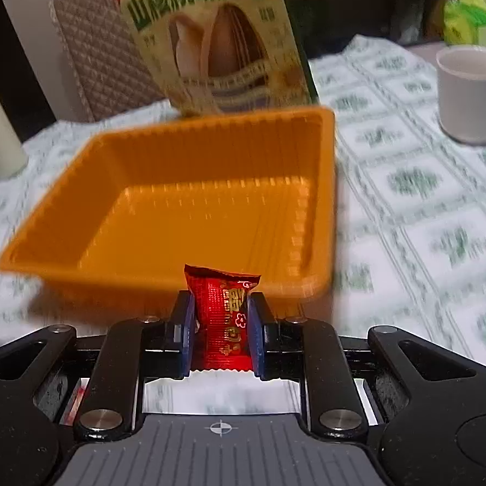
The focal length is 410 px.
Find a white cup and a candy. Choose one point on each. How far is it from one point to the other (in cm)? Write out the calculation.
White cup: pixel (477, 120), depth ≈ 35.4 cm
Candy: pixel (219, 293), depth ≈ 13.7 cm
Difference across the image ≈ 28.8 cm
Depth difference = 35.4 - 13.7 = 21.7 cm
Distance = √(difference across the image² + depth difference²) = √(28.8² + 21.7²) = 36.1 cm
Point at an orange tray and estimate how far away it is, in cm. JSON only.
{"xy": [225, 192], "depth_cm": 42.2}
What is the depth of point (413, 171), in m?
0.373
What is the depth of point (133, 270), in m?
0.370
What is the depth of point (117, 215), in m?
0.442
